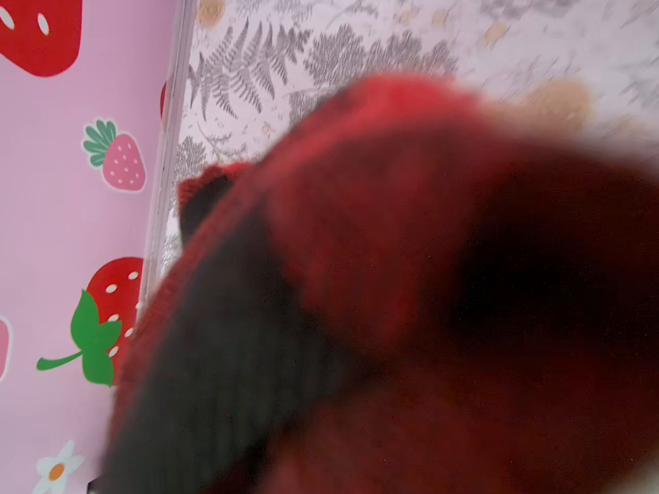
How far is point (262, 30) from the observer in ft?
1.245

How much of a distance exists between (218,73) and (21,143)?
0.688ft

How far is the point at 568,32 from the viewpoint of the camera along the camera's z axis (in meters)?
0.294

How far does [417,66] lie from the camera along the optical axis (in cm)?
32.6

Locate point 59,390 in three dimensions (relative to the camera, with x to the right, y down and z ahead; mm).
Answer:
(-315, 156, 366)

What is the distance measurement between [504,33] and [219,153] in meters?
0.281

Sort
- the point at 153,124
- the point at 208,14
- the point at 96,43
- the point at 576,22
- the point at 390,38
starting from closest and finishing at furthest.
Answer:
the point at 576,22
the point at 390,38
the point at 96,43
the point at 208,14
the point at 153,124

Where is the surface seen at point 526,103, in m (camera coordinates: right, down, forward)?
(0.150, -0.103, 0.299)

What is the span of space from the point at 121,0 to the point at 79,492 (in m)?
0.567

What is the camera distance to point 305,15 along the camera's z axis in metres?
0.364

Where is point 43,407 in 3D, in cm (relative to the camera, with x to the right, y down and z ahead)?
(-32.3, 16.9, 35.1)

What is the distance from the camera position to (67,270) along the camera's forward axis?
36.1 cm

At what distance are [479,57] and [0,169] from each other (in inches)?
17.02

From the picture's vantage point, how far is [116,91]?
1.294 ft

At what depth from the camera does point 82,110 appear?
360mm

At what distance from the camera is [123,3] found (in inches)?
15.28

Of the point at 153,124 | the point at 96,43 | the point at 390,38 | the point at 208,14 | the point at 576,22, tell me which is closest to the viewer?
the point at 576,22

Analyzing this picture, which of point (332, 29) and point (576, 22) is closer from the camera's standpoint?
point (576, 22)

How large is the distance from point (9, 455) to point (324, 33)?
1.706 ft

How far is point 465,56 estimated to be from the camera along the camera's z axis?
315mm

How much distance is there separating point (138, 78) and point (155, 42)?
0.165ft

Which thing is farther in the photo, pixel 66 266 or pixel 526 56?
pixel 66 266
